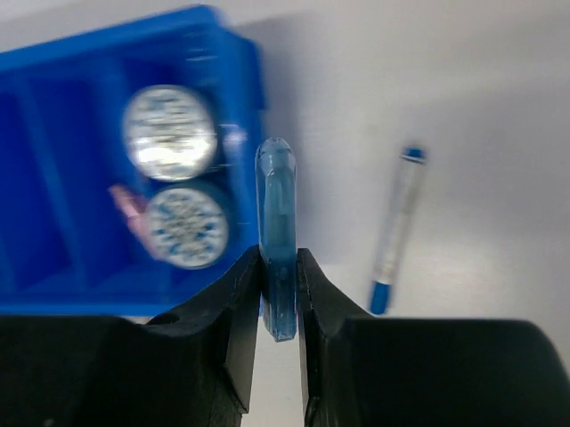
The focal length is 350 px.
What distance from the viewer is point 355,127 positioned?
10.66 inches

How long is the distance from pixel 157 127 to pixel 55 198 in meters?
0.135

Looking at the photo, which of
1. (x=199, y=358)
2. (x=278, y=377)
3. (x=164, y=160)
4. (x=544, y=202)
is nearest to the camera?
(x=199, y=358)

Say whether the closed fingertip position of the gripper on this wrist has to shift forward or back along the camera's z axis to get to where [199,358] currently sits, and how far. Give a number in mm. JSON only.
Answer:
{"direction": "back", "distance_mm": 84}

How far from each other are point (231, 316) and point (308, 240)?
21.9 centimetres

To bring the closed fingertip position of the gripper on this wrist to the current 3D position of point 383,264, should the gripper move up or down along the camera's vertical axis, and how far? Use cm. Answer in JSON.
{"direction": "down", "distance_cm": 2.7}

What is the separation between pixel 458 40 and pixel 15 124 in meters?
0.391

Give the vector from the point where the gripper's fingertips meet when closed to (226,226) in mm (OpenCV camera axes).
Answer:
(-39, -9, 89)

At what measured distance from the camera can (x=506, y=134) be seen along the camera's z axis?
25.0 cm

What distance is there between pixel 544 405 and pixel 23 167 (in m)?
0.427

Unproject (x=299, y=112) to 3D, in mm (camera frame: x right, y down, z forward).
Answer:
(5, -78, 276)

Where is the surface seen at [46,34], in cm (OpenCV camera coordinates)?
(-21.5, -15.5, 30.2)

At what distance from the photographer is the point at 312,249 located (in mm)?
307

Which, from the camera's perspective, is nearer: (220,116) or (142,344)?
(142,344)

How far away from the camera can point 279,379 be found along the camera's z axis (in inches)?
13.98

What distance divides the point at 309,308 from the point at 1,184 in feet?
1.204

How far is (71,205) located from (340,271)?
0.794 feet

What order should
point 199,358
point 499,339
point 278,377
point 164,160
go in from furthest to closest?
point 278,377
point 164,160
point 199,358
point 499,339

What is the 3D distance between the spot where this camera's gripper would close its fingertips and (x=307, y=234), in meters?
0.156

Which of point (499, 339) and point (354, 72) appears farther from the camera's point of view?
point (354, 72)

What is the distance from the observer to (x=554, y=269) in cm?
26.8

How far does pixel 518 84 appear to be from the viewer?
0.785ft

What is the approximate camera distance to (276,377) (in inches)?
13.97

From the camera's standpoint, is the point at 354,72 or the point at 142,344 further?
the point at 354,72

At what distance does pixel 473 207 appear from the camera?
269 mm

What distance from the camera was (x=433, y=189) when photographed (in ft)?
0.890

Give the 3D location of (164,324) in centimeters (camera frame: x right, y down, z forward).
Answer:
(-2.6, 2.3, 7.1)
